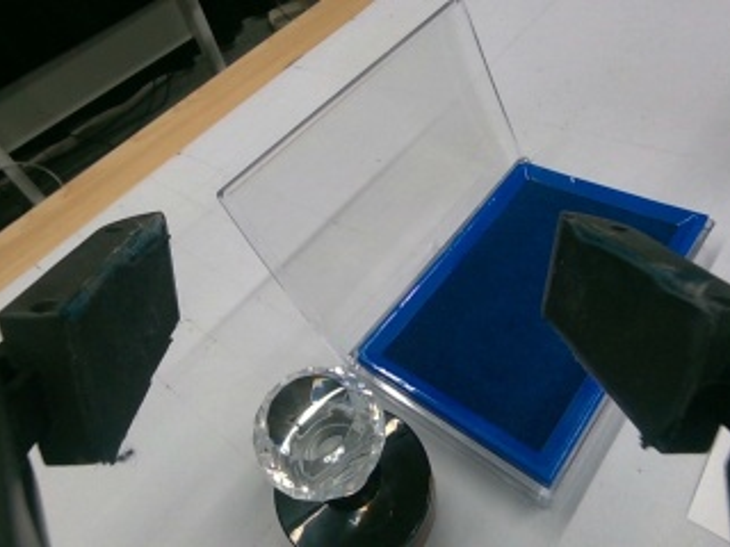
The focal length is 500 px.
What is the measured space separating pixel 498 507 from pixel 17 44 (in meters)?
1.681

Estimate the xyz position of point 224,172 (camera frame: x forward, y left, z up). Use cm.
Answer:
(32.2, 9.3, 6.7)

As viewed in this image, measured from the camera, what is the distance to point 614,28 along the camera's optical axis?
33.8cm

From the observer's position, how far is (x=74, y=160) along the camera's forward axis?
65.91 inches

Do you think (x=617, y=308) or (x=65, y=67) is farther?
(x=65, y=67)

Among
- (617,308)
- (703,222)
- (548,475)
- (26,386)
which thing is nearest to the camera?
(26,386)

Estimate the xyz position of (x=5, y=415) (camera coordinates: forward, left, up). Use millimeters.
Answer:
(56, 43, -17)

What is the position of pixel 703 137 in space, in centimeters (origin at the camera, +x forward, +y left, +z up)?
(26.0, -17.1, 6.9)

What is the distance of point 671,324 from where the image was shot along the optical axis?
0.247ft

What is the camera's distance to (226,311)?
24.6 centimetres

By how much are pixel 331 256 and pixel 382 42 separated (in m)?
0.268

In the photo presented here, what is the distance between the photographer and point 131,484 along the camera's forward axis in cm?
19.5

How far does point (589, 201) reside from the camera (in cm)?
22.7

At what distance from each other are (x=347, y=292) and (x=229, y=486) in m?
0.088

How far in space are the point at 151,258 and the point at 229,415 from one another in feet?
0.441

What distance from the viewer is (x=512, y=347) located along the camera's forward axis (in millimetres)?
189

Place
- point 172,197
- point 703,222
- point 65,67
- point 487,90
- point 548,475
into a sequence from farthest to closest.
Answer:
point 65,67 → point 172,197 → point 487,90 → point 703,222 → point 548,475

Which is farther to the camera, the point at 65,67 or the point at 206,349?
the point at 65,67

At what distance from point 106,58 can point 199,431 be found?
1678 millimetres

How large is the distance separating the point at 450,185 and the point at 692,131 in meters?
0.140

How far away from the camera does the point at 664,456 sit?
170mm

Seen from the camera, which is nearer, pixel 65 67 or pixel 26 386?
pixel 26 386

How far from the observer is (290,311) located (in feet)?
0.779
